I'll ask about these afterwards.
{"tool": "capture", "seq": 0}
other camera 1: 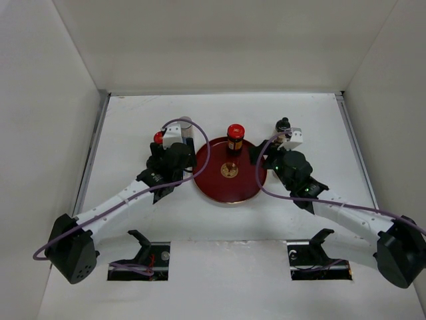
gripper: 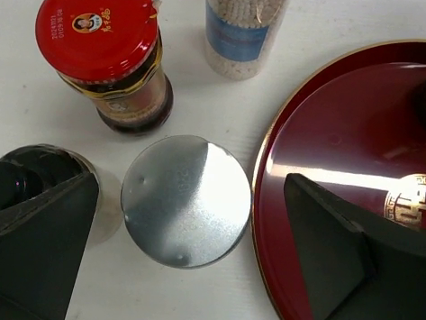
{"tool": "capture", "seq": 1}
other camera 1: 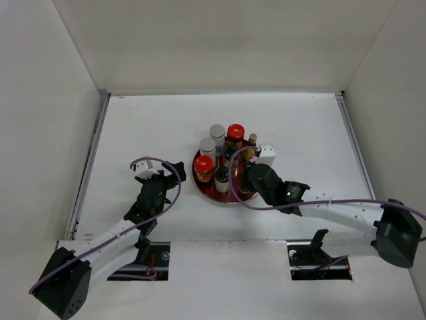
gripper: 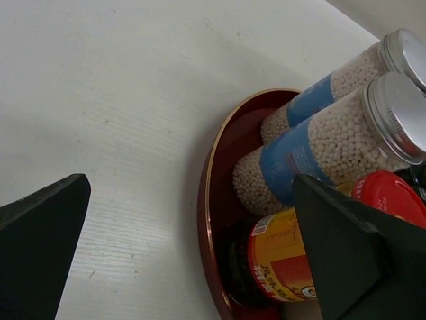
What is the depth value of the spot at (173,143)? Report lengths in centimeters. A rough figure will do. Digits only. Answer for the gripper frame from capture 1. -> 29
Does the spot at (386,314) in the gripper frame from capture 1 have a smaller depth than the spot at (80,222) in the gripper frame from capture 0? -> yes
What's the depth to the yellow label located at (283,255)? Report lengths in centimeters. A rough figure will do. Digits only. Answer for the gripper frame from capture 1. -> 21
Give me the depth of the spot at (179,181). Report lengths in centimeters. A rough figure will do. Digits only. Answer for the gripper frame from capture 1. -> 28
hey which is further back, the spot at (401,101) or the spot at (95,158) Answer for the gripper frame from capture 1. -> spot at (95,158)
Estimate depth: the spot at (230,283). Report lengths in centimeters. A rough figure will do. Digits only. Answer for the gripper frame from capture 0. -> 29
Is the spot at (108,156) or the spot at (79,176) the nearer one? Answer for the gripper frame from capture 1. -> spot at (79,176)
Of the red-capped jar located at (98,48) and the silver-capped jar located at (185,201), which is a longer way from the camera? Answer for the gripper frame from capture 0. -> red-capped jar
